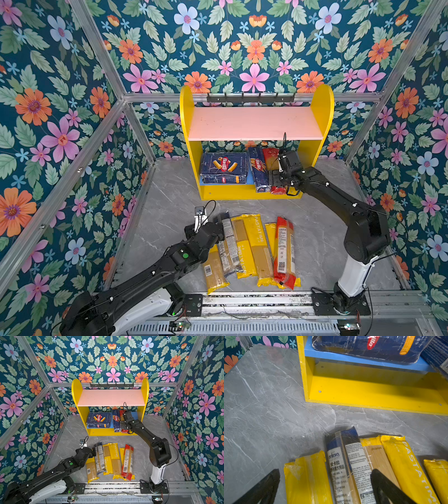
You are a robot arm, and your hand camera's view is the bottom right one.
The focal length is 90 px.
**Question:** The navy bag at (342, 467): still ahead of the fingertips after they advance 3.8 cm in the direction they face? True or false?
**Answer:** true

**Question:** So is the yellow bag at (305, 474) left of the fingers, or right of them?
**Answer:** The yellow bag at (305, 474)? left.

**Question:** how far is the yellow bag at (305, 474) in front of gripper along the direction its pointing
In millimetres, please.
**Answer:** About 58 mm.

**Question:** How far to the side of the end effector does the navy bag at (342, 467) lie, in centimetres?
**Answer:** Maybe 3.4 cm to the right.

